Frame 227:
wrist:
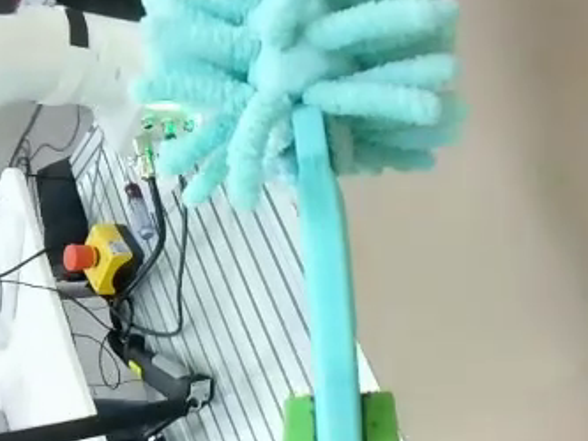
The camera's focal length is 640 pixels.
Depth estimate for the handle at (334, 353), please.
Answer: About 119mm.
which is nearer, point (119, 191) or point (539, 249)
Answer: Point (539, 249), it seems.
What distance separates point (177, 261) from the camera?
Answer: Close to 846mm.
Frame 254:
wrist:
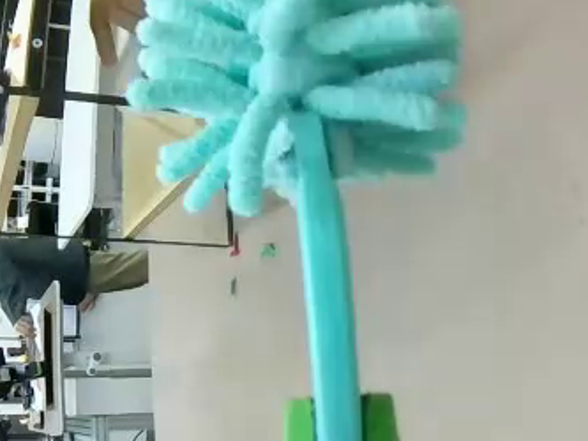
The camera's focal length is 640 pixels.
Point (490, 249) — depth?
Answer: It's roughly 485mm from the lens.
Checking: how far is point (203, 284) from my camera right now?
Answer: Its depth is about 991mm.
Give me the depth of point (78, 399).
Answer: 3255mm or so.
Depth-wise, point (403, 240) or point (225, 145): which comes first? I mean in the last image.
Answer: Point (225, 145).
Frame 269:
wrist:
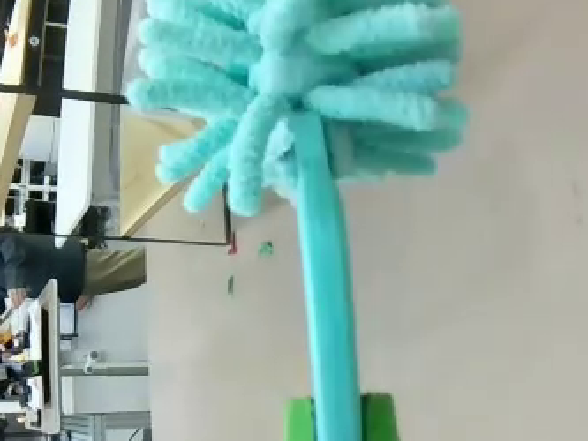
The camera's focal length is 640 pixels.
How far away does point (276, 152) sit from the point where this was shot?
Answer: 132mm from the camera.
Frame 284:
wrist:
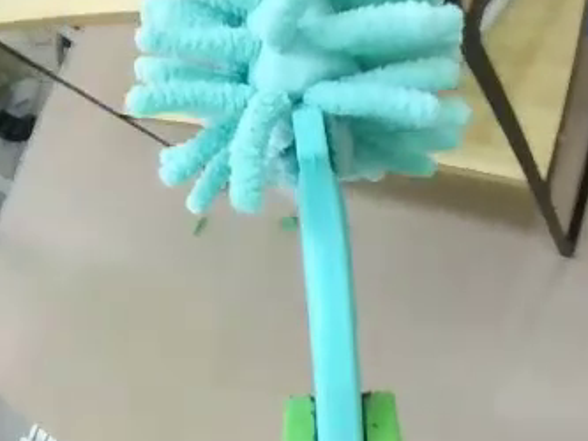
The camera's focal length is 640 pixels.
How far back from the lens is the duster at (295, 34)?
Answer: The depth is 124mm.
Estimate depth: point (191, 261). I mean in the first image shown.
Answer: The camera is 827mm from point (191, 261).
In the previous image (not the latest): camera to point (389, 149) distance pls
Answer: I'd say 139mm.
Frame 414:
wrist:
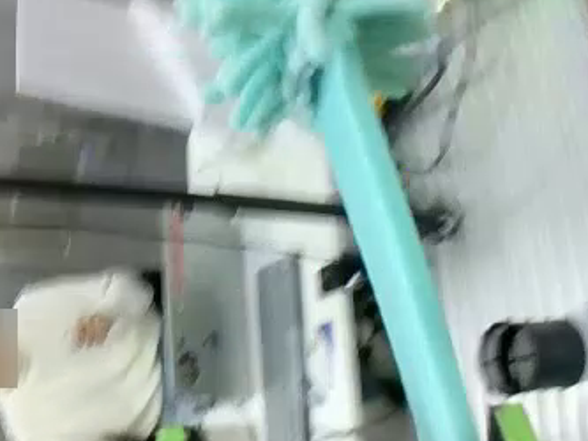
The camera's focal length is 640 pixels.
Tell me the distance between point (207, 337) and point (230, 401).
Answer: My estimate is 118mm.
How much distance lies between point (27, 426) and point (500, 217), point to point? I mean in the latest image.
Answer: My estimate is 1259mm.
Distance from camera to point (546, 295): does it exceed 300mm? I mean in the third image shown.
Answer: Yes.
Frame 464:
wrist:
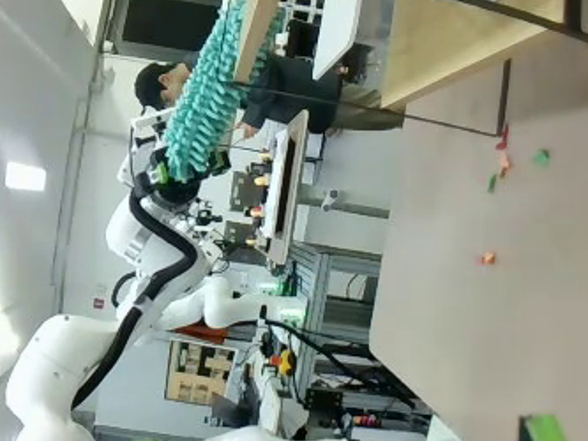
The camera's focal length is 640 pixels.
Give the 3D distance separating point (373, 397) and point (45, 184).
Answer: Best guess: 3532mm.
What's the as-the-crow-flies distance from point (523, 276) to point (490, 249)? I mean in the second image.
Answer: I'd say 41mm.
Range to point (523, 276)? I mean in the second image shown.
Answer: Close to 453mm.
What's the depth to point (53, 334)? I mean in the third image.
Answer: Its depth is about 2299mm.
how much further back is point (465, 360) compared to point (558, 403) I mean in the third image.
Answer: Point (465, 360) sits 84mm further back.
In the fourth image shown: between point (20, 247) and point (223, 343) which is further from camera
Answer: Point (20, 247).
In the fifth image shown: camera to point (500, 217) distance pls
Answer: Maybe 778mm.
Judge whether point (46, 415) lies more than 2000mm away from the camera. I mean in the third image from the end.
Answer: No.
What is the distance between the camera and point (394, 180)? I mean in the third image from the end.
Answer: Estimated at 606mm.
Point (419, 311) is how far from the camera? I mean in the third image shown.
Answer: Point (419, 311) sits about 549mm away.
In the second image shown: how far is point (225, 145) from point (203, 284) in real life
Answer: Somewhere around 864mm.
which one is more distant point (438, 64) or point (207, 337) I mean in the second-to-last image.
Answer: Farther: point (207, 337)
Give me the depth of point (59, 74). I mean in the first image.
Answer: Depth: 650mm.
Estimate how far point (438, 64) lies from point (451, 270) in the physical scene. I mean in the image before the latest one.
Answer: It's about 296mm.
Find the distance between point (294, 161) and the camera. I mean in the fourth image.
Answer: Close to 133mm.
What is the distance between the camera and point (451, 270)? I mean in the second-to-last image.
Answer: It's roughly 852mm from the lens.
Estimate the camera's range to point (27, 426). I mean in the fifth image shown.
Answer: Somewhere near 1445mm.
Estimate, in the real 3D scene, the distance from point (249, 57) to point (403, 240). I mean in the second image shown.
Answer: 463mm or so.
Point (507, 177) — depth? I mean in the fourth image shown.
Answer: Looks like 388mm.
